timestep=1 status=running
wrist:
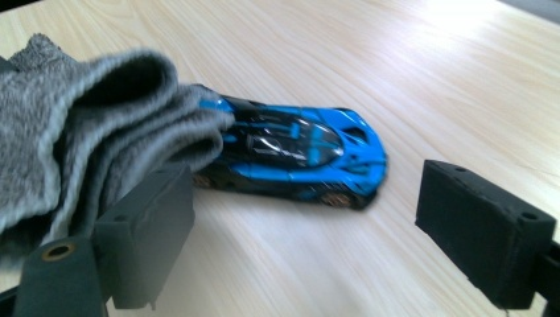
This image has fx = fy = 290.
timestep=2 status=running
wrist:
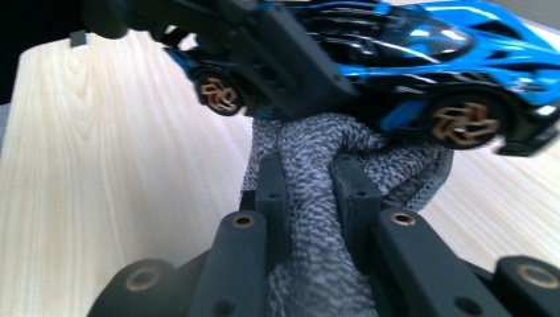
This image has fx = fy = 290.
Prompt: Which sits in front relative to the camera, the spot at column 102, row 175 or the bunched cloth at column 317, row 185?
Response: bunched cloth at column 317, row 185

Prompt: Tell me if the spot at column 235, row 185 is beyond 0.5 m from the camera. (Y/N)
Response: N.

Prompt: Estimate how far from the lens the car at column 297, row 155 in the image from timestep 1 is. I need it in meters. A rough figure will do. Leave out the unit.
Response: 0.18

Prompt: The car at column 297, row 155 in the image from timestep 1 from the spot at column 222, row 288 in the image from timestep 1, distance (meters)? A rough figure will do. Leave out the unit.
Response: 0.09

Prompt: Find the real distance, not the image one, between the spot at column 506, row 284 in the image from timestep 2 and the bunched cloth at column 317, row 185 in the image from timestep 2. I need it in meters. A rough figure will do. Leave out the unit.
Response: 0.05

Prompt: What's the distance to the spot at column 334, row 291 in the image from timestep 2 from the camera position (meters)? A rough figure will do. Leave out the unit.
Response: 0.07

